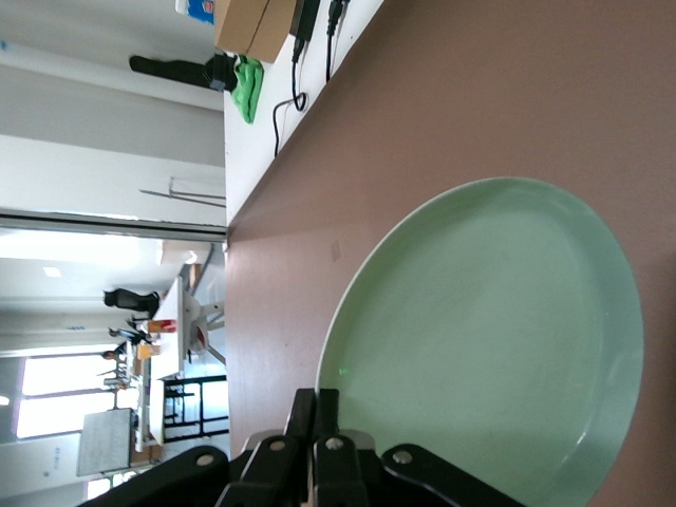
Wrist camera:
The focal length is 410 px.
Find how much deeper point (280, 116) is than point (637, 334) in this image. Answer: About 69.0 centimeters further away.
Report the depth value at point (406, 396). Answer: 17.0 centimeters.
Depth-wise, which is further back, point (518, 442) or point (453, 191)? Answer: Point (518, 442) is further.
Find the distance between point (552, 270) and the camera. Answer: Roughly 16.8 centimeters from the viewpoint.
Tell me the distance between point (280, 116) and point (406, 396). Answer: About 79.3 centimeters apart.
How far from the camera would you say point (285, 175) is? Answer: Point (285, 175) sits about 81.5 centimeters away.
Please estimate how far point (552, 270) lies from point (637, 334). Answer: It comes to 4.7 centimeters.
